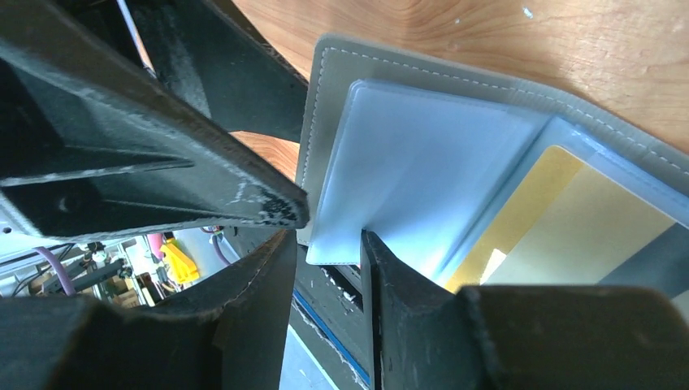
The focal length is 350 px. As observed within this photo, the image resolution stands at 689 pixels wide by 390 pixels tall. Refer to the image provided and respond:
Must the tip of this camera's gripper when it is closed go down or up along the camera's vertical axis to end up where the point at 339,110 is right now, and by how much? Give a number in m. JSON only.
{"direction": "up", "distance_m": 0.043}

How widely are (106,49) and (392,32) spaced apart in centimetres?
10.9

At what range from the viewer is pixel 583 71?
0.100m

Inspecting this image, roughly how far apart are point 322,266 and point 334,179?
0.167m

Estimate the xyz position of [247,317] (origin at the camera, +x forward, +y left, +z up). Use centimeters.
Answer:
(7.7, 2.1, -2.8)

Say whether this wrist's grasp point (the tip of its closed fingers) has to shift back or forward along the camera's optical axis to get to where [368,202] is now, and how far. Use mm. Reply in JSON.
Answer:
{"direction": "back", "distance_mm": 20}

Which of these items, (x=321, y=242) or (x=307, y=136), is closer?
(x=307, y=136)

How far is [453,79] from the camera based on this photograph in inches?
3.95

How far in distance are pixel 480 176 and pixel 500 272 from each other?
4.4 cm

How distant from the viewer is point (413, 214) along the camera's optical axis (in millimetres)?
137

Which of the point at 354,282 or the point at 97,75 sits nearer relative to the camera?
the point at 97,75

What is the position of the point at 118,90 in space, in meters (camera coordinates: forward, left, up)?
(0.080, 0.051, 0.024)

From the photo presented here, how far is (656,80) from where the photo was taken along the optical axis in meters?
0.088

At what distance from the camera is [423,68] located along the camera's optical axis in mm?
97

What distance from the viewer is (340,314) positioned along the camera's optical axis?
272 millimetres

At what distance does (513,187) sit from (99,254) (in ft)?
4.700

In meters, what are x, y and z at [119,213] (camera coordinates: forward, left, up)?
(0.110, 0.071, -0.006)

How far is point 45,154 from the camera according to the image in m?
0.097

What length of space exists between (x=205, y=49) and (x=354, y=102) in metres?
0.062

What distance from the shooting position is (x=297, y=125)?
13.7cm

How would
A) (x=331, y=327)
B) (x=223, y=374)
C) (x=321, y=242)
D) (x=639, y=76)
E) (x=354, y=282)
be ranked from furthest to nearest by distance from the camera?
(x=331, y=327) → (x=354, y=282) → (x=321, y=242) → (x=639, y=76) → (x=223, y=374)

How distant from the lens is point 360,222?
0.448 ft

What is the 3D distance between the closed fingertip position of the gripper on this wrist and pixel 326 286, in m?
0.140

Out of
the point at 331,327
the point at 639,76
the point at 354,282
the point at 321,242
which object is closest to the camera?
the point at 639,76

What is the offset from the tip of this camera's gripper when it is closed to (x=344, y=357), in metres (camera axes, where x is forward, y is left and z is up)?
(0.131, -0.009, -0.115)

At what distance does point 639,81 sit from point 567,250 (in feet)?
0.184

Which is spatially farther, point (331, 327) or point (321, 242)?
point (331, 327)
